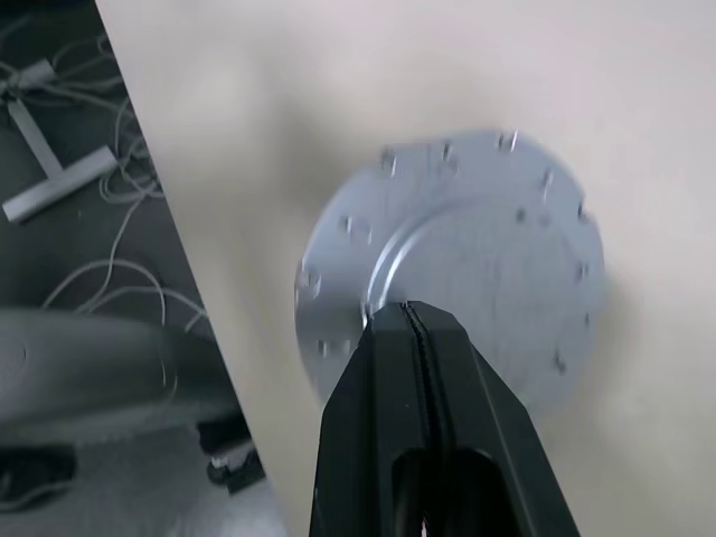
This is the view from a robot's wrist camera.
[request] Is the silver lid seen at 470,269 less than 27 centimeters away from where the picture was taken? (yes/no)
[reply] Yes.
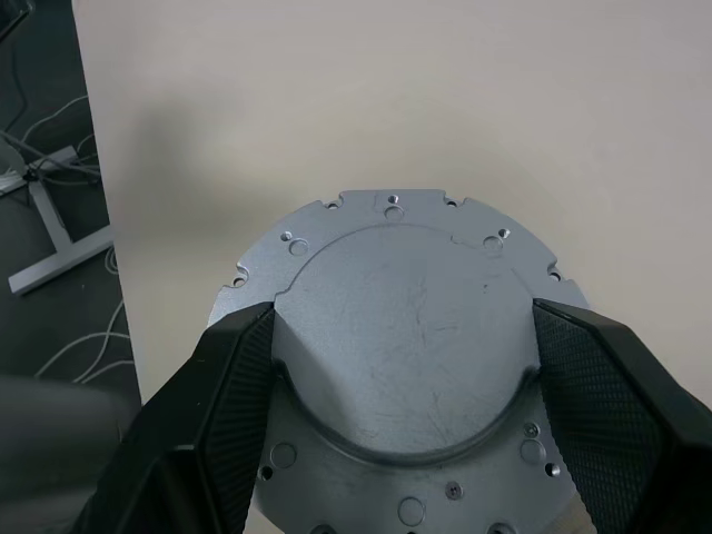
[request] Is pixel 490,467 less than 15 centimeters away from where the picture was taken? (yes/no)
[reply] Yes.
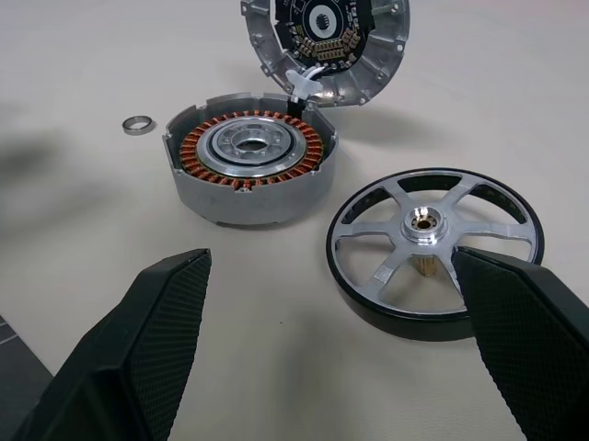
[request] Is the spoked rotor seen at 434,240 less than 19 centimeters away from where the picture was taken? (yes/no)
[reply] Yes.
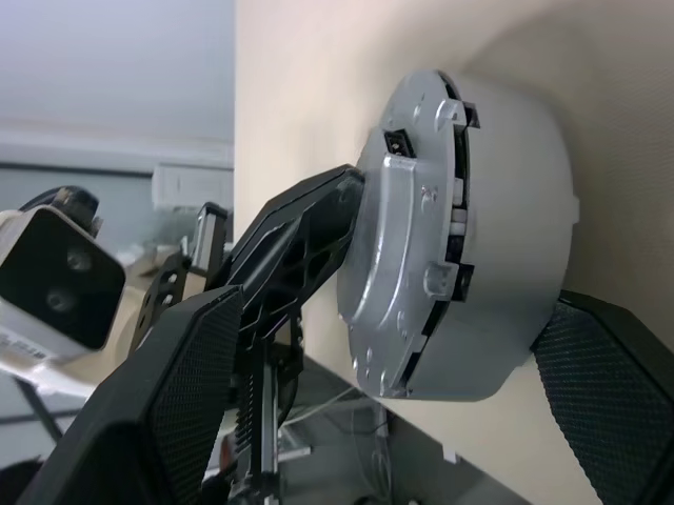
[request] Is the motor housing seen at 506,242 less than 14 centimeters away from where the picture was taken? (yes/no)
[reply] Yes.
